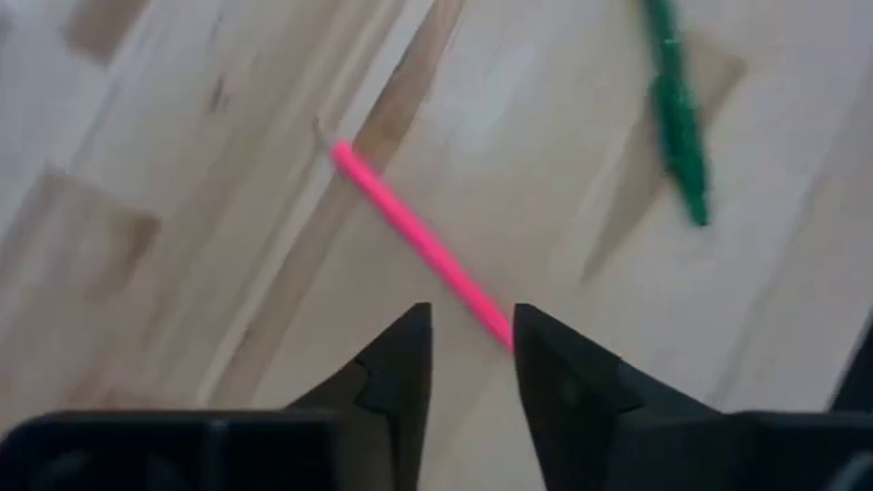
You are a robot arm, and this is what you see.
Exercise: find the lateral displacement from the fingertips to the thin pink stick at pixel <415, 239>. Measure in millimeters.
left: 19 millimeters

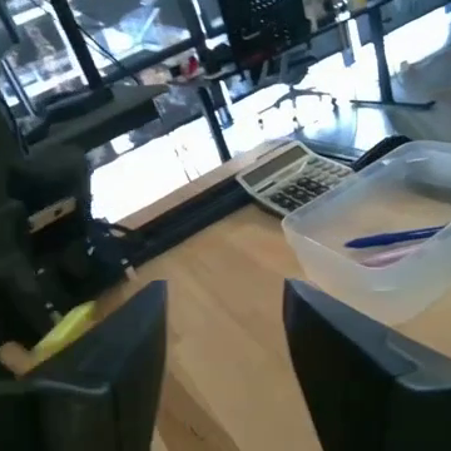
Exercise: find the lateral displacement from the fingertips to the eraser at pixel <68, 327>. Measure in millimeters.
left: 58 millimeters

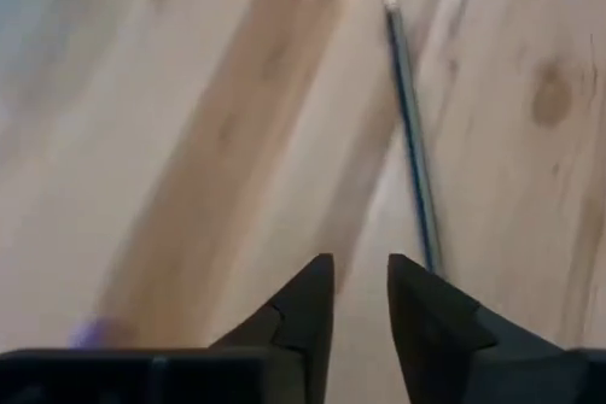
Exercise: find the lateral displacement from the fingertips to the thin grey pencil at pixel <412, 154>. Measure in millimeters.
right: 26 millimeters

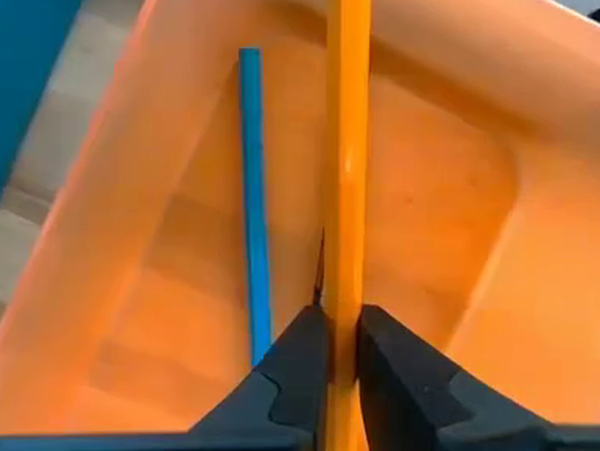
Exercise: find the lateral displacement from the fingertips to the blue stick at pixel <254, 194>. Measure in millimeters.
left: 25 millimeters

